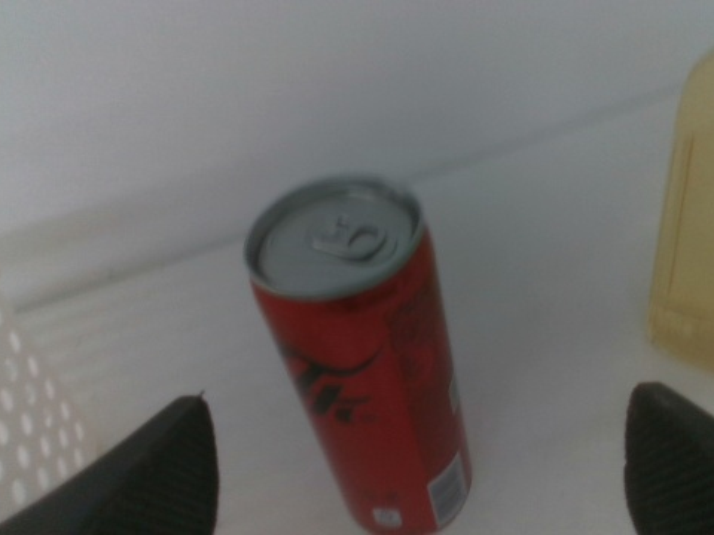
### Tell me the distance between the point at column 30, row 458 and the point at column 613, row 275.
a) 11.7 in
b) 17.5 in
a

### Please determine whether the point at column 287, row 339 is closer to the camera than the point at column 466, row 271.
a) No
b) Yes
b

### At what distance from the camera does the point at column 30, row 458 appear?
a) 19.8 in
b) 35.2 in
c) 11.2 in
c

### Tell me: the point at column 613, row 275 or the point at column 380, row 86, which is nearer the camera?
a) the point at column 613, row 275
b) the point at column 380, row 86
a

